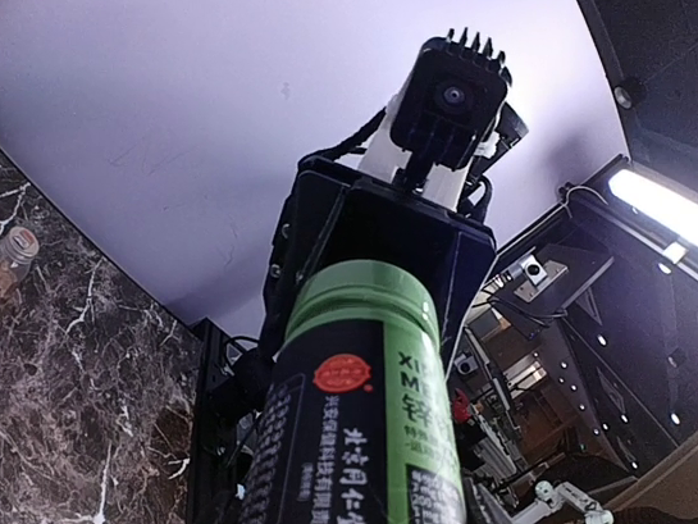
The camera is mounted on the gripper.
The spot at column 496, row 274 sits 0.884 m from the camera.
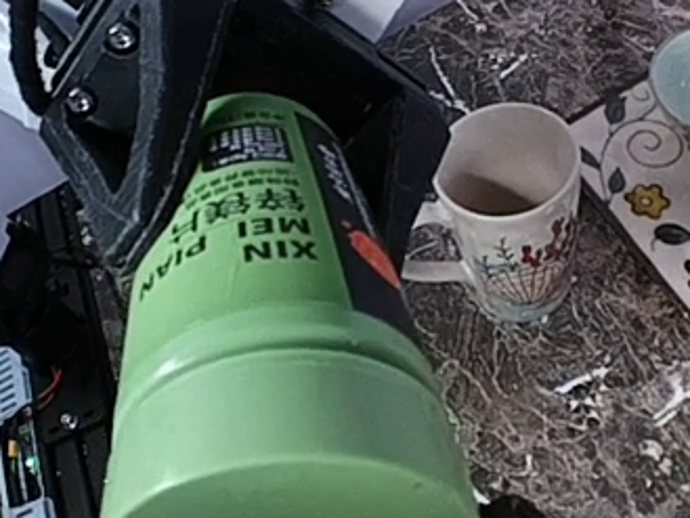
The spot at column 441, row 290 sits 0.550 m from the camera.
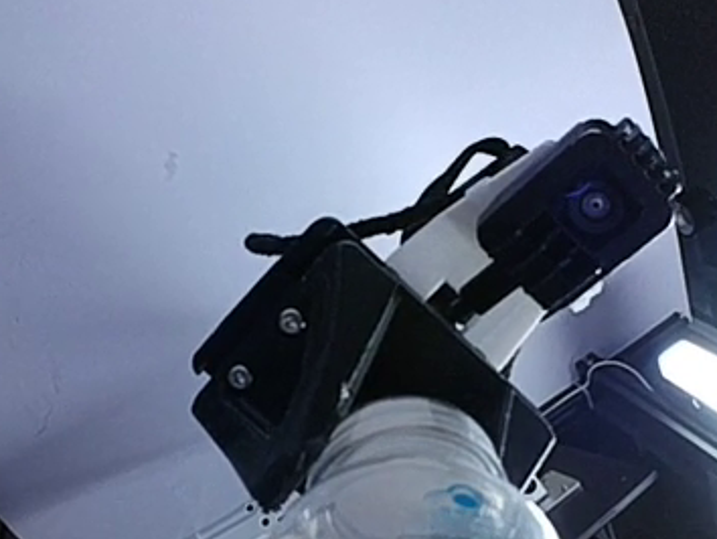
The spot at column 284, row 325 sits 0.187 m from the camera.
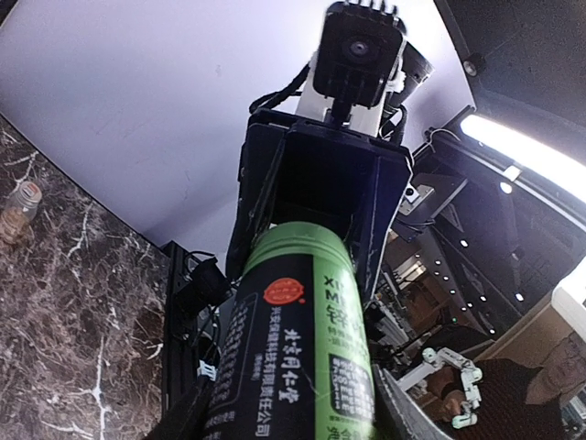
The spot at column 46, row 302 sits 0.356 m from the camera.
